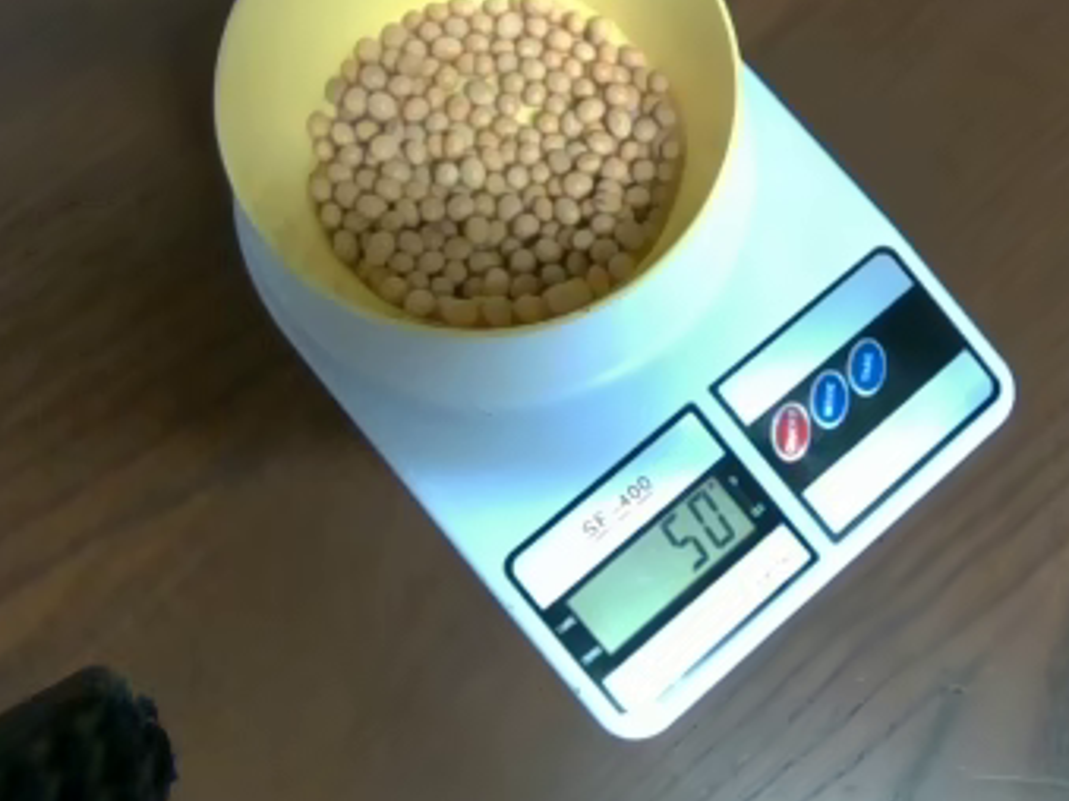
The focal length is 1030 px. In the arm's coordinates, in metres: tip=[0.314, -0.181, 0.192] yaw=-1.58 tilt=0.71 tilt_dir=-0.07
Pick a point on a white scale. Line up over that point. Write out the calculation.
White scale: pixel (654, 506)
Where the gripper would land: (601, 662)
Offset right in the image ≈ 0.014 m
Offset up in the image ≈ 0.041 m
Image right, in the arm's axes = (cos(yaw), sin(yaw)) = (cos(-1.58), sin(-1.58)) = (-0.009, -1.000)
Image up, in the arm's axes = (-sin(yaw), cos(yaw)) = (1.000, -0.009)
Move = offset right × image right + offset up × image up = 0.014 × (-0.009, -1.000) + 0.041 × (1.000, -0.009) = (0.041, -0.014) m
New position = tip + move = (0.314, -0.181) + (0.041, -0.014) = (0.355, -0.195) m
Distance to move = √(0.041² + (-0.014)²) = 0.043 m
Already lined up (within 0.02 m)? 0.043 ≥ 0.02, so no
